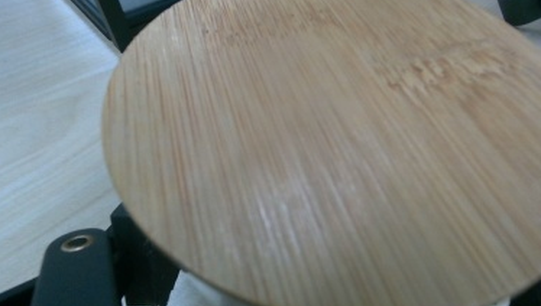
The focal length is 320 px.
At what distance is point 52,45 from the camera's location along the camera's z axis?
0.612 feet

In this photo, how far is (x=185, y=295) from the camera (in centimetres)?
11.0

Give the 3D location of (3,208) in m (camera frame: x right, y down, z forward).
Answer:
(-0.113, 0.024, 0.131)

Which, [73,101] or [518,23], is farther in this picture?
[518,23]

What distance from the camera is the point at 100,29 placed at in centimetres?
19.1

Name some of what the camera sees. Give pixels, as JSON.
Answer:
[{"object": "wooden lid", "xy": [339, 146]}]

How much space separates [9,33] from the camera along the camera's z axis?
0.19 metres

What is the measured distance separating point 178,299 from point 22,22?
20.5 cm

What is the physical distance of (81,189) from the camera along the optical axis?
0.448 ft

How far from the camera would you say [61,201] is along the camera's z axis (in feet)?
0.44

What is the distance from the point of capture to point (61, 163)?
142mm

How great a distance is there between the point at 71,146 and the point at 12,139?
2.9 centimetres

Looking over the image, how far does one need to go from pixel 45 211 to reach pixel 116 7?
108 mm

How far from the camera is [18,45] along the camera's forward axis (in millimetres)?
185

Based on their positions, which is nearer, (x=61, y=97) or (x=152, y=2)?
(x=61, y=97)

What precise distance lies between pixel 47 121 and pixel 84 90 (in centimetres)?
2.5

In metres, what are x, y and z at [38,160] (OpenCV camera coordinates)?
(-0.107, 0.004, 0.142)

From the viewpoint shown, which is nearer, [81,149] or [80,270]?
[80,270]
